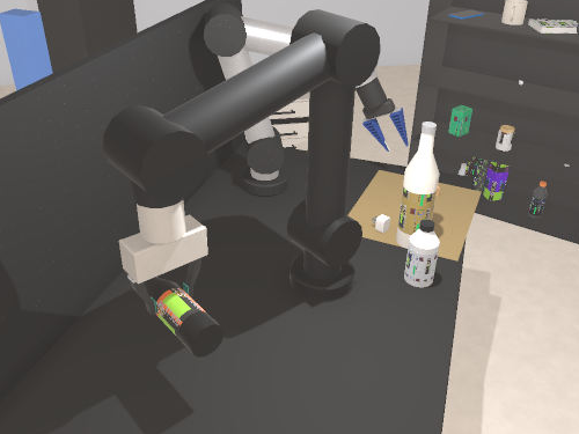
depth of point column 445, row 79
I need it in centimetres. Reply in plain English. About 269.2 cm from the camera.
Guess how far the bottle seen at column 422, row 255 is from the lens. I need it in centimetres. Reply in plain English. 121.4 cm.
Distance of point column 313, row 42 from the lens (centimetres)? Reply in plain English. Approximately 94.9 cm.
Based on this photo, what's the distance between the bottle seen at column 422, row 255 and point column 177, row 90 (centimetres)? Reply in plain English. They're about 67.7 cm apart.
